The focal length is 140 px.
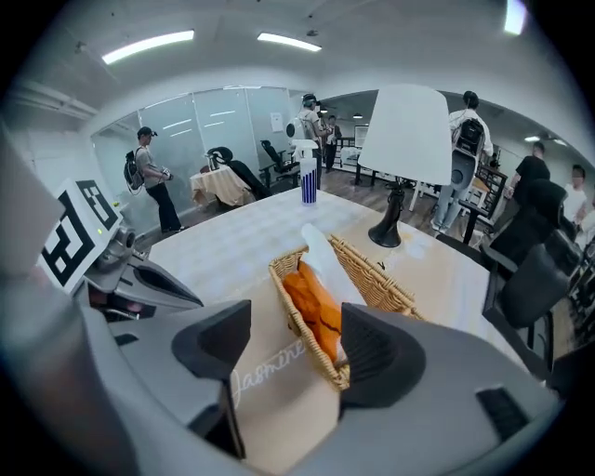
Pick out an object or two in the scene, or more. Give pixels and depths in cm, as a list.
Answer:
- spray bottle (309, 182): 49.5 cm
- basket (369, 273): 18.8 cm
- orange tissue pack (314, 302): 16.5 cm
- lamp (400, 135): 18.2 cm
- white tissue (320, 248): 19.1 cm

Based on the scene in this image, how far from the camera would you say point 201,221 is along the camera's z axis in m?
2.21

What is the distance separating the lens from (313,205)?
55.4cm

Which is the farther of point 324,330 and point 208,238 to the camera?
point 208,238

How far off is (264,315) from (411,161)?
0.38m

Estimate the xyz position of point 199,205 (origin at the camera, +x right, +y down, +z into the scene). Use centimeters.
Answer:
(-209.8, -64.2, 264.4)

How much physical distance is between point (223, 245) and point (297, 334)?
0.33 metres

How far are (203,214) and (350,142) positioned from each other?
3774 millimetres

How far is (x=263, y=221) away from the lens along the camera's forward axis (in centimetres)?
48.7

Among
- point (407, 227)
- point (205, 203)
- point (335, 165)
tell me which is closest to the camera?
point (407, 227)

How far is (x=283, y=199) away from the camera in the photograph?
0.63 metres

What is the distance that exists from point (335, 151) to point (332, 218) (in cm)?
382.1

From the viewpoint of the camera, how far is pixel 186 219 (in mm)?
2392

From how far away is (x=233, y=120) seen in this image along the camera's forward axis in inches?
94.36

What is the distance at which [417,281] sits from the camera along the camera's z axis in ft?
0.81

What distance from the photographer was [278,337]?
201 millimetres

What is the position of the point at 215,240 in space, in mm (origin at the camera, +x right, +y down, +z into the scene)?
(-268, 16, 424)

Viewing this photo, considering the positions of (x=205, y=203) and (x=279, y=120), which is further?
(x=279, y=120)
